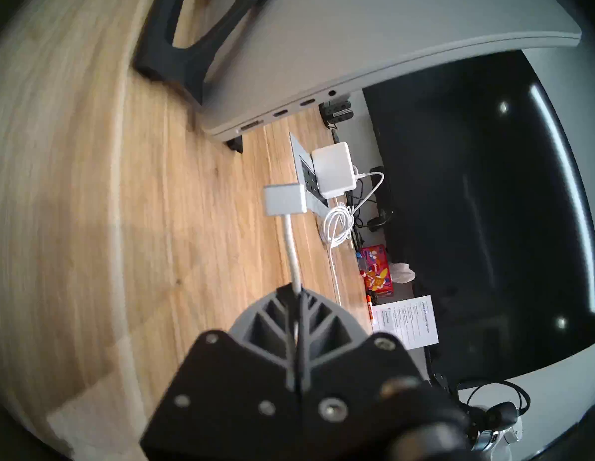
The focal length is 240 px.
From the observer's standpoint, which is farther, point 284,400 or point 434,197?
point 434,197

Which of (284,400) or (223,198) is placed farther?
(223,198)

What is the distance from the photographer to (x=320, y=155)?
1.575ft

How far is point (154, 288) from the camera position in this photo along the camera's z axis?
0.098m

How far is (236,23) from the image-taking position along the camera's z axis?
12.9 cm

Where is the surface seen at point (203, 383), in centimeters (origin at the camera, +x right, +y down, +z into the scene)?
(-2.6, 4.2, 6.2)

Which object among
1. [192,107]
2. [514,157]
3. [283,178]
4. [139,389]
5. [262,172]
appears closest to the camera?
[139,389]

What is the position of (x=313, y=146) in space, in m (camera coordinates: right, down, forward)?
(0.036, -0.189, 0.536)

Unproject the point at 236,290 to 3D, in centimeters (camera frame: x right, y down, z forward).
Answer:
(-3.9, 3.8, 15.3)

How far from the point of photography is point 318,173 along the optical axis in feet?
1.574

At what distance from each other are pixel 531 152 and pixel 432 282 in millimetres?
751

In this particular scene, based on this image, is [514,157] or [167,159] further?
[514,157]

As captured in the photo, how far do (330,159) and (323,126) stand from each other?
41.0 centimetres

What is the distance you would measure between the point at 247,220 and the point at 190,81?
10.0 centimetres

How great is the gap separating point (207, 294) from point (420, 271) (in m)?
1.122

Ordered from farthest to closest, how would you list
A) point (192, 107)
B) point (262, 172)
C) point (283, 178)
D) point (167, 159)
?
point (283, 178) > point (262, 172) > point (192, 107) > point (167, 159)

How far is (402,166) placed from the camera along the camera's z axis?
110.4 centimetres

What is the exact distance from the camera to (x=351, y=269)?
0.720 meters

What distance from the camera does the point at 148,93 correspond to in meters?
0.111

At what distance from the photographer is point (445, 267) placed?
103.0cm

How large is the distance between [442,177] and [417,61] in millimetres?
1132

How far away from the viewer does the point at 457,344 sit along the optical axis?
3.326 ft

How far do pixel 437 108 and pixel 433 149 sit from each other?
209 millimetres
